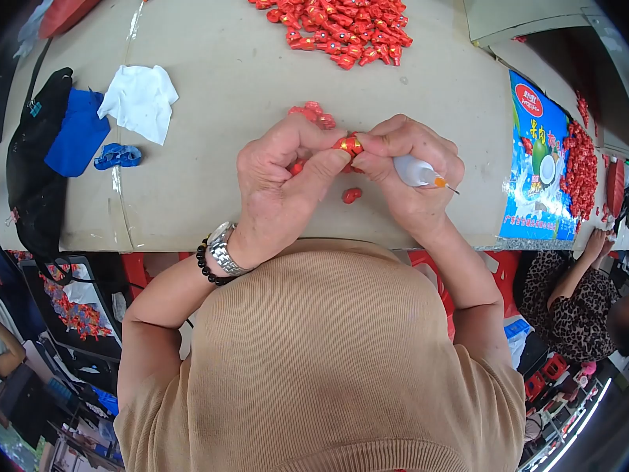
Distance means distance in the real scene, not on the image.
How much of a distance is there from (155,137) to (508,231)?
0.532 m

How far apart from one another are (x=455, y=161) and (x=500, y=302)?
27.1 cm

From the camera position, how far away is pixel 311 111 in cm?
22.2

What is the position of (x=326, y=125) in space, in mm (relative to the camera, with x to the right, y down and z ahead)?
(12, -114, 231)

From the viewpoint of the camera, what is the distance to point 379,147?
0.500 ft

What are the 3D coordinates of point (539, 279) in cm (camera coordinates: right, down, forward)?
(82.3, 14.5, 58.3)

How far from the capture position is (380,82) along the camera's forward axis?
22.8cm

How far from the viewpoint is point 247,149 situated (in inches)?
5.88

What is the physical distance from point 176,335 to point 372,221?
0.273 metres

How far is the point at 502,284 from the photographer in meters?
0.812

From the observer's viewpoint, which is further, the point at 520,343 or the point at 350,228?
the point at 520,343

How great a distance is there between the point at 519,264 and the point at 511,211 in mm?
623

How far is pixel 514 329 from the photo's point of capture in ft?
4.662

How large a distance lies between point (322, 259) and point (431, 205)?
108 millimetres

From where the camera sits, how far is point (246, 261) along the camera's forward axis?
0.634 ft

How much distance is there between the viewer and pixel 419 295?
201mm

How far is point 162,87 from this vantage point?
0.590 ft

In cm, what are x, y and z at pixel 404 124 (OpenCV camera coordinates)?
(6.1, -7.6, 14.3)

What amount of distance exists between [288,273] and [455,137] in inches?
10.38

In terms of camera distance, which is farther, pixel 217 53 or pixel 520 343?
pixel 520 343
